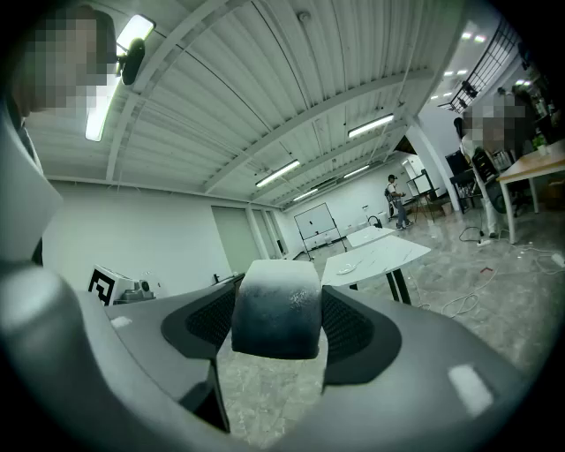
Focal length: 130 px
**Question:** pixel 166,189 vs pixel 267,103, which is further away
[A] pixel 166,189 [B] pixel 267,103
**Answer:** A

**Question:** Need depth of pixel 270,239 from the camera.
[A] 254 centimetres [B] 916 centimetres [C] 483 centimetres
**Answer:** C

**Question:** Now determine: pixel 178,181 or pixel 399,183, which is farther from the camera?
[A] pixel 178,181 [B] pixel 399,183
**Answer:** B

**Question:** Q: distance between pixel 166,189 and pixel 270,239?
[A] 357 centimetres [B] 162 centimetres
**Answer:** A

